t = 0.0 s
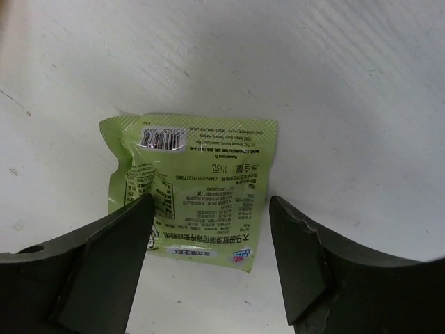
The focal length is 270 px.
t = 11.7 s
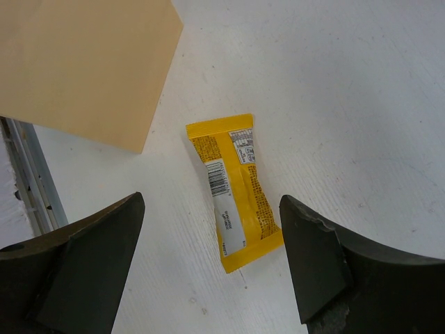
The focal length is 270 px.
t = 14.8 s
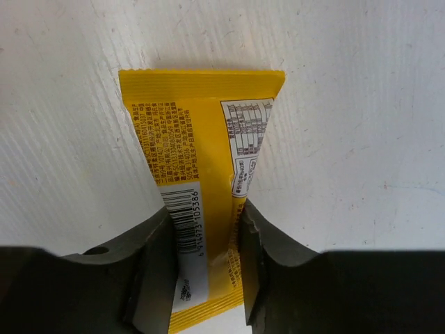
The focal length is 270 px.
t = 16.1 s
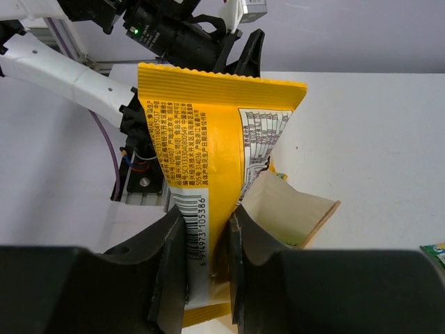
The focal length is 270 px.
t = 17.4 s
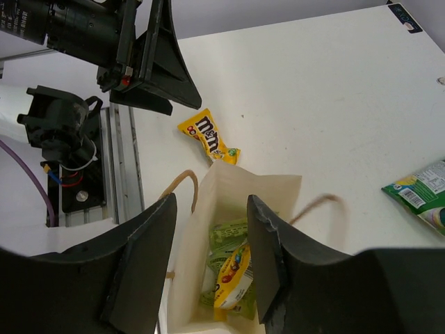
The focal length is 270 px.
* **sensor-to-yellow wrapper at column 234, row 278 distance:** 34.0cm.
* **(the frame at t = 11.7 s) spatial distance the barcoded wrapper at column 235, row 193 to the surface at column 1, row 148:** 29.9cm.
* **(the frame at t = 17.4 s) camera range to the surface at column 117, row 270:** 6.8cm.
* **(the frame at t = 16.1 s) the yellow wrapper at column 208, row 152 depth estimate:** 10.8cm.
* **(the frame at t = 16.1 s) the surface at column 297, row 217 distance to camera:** 29.5cm.
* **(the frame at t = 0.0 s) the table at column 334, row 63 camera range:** 10.8cm.
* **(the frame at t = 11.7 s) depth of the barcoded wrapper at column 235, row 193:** 23.9cm.
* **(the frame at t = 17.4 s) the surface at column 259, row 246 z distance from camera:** 10.5cm.
